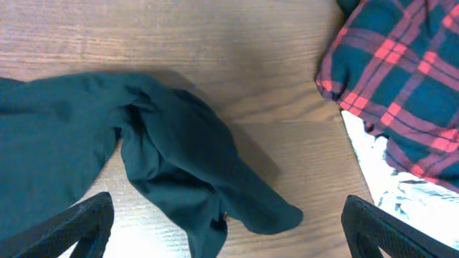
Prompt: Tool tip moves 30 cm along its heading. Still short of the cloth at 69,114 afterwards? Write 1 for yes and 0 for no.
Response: 0

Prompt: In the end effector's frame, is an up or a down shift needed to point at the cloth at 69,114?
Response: Down

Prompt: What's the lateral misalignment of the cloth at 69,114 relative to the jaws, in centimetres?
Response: Left: 17.5 cm

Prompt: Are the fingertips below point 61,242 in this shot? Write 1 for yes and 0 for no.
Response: 0

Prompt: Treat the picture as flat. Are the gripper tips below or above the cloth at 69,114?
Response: Below

